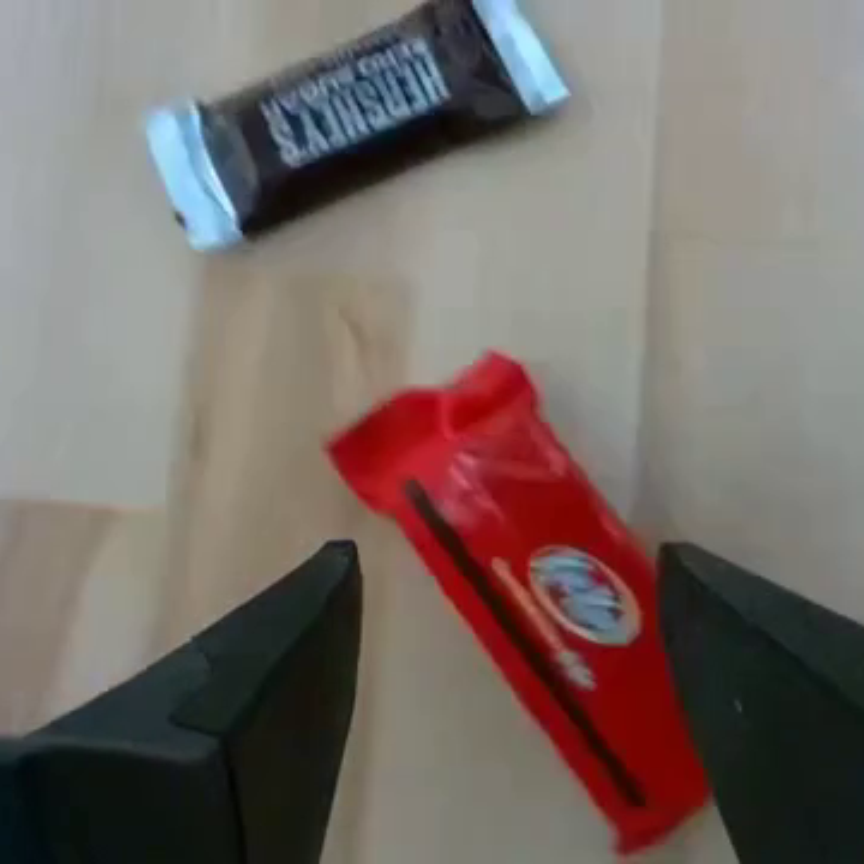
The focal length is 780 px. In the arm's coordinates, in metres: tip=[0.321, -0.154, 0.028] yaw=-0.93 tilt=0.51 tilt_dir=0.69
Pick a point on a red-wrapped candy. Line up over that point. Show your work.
Red-wrapped candy: pixel (531, 577)
Spot straight below the gripper: (506, 574)
Gap right in the picture ≈ 0.004 m
Gap up in the picture ≈ -0.001 m
Picture right, in the arm's axes = (cos(yaw), sin(yaw)) = (cos(-0.93), sin(-0.93)) = (0.598, -0.802)
Picture up, in the arm's axes = (-sin(yaw), cos(yaw)) = (0.802, 0.598)
Move = gap right * picture right + gap up * picture up = 0.004 * (0.598, -0.802) + (-0.001) * (0.802, 0.598) = (0.002, -0.004) m
Target = tip + move = (0.321, -0.154) + (0.002, -0.004) = (0.323, -0.158) m
Length of the move = sqrt(0.002^2 + (-0.004)^2) = 0.004 m
Already lined up (within 0.02 m)? 0.004 < 0.02, so yes
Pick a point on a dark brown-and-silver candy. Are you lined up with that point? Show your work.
Dark brown-and-silver candy: pixel (351, 109)
Spot straight below the gripper: (506, 574)
Gap right in the picture ≈ -0.027 m
Gap up in the picture ≈ 0.085 m
Picture right, in the arm's axes = (cos(yaw), sin(yaw)) = (cos(-0.93), sin(-0.93)) = (0.598, -0.802)
Picture up, in the arm's axes = (-sin(yaw), cos(yaw)) = (0.802, 0.598)
Move = gap right * picture right + gap up * picture up = -0.027 * (0.598, -0.802) + 0.085 * (0.802, 0.598) = (0.052, 0.072) m
Target = tip + move = (0.321, -0.154) + (0.052, 0.072) = (0.373, -0.082) m
Length of the move = sqrt(0.052^2 + 0.072^2) = 0.089 m
Lined up (within 0.02 m)? 0.089 >= 0.02, so no
